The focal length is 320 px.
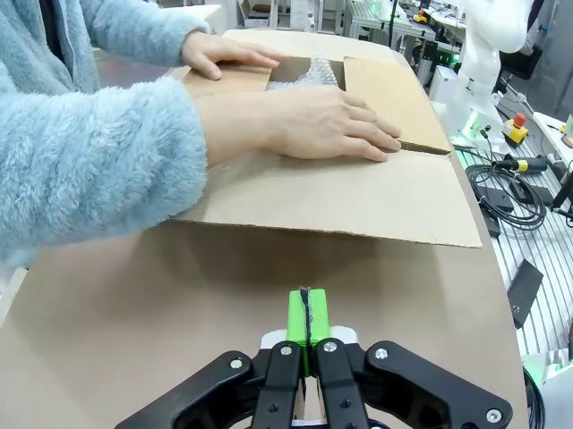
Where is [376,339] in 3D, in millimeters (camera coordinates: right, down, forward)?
(90, 118, 295)

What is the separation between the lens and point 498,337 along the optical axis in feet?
0.956

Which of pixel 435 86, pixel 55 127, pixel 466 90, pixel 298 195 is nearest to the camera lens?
pixel 55 127

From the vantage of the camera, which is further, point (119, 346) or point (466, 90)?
point (466, 90)

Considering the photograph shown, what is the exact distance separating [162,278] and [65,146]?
188mm

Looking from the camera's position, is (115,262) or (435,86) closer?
(115,262)

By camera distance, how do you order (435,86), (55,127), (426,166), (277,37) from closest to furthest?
(55,127) → (426,166) → (277,37) → (435,86)

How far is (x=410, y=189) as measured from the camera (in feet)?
0.941

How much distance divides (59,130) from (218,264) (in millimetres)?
217

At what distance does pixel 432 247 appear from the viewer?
1.228 feet

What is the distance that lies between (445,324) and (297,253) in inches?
7.20

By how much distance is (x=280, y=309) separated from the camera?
31.4cm

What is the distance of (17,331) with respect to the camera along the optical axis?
10.28 inches

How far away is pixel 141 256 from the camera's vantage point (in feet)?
1.131

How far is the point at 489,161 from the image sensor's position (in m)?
0.761

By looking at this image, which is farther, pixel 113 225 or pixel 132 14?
pixel 132 14

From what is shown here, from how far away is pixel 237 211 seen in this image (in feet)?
0.845

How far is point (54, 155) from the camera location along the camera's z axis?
175 millimetres

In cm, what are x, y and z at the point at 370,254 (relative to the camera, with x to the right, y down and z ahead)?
(9.9, 4.1, 36.4)

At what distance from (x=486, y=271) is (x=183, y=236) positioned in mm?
377

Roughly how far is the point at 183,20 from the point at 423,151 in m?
0.396

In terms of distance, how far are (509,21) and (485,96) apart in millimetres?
243

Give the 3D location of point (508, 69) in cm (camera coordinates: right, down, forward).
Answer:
(204.5, -136.9, 223.4)
